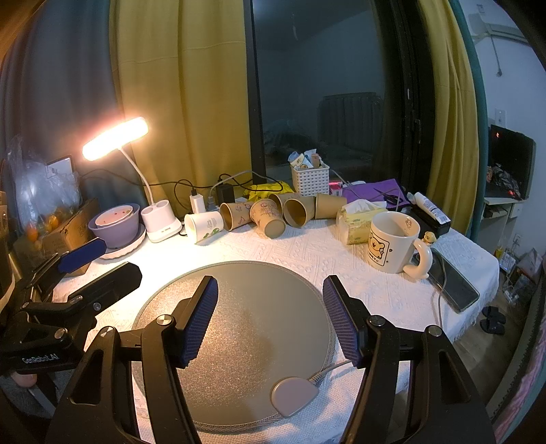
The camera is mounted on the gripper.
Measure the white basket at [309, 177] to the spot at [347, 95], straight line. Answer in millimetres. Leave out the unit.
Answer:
573
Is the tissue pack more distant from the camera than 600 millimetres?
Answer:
no
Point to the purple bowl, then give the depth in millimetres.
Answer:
[116, 225], 418 millimetres
